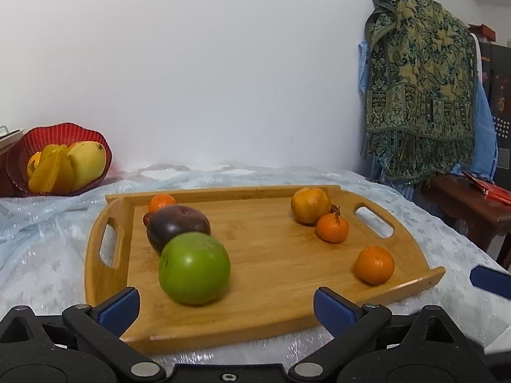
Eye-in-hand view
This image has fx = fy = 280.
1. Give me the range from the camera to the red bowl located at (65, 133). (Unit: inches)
I'd say 20.1 inches.
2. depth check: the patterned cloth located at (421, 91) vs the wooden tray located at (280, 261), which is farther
The patterned cloth, it's more distant.
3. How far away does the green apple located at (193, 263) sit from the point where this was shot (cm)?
It's about 20.4 centimetres away.
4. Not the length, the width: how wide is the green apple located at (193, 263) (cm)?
5.6 centimetres or so.
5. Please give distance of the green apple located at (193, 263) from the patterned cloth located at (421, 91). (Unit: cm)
About 84.6 centimetres apart.
